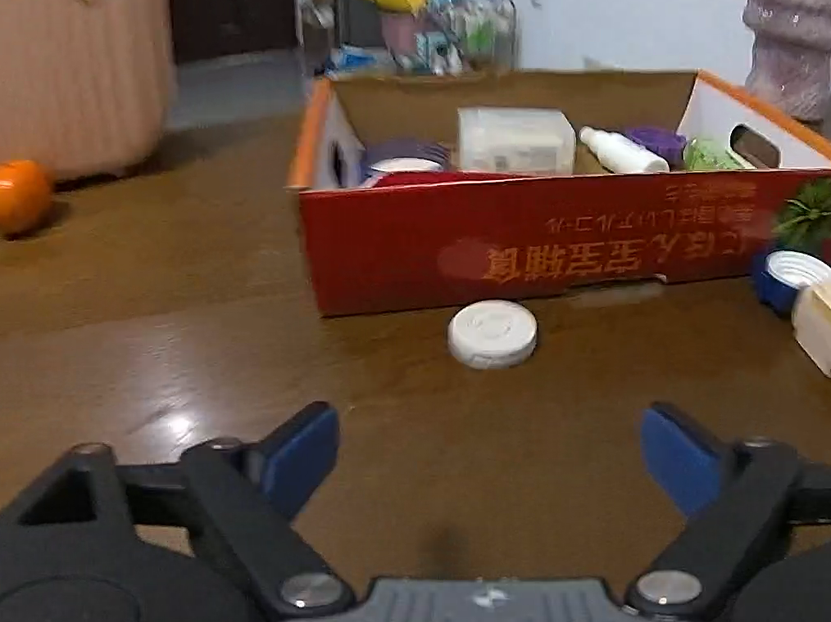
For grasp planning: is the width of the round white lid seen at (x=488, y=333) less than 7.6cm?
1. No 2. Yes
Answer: 2.
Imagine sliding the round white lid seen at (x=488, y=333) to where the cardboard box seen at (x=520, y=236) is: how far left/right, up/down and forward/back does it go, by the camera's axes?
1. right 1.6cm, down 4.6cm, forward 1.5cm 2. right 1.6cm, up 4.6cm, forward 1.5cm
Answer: 2.
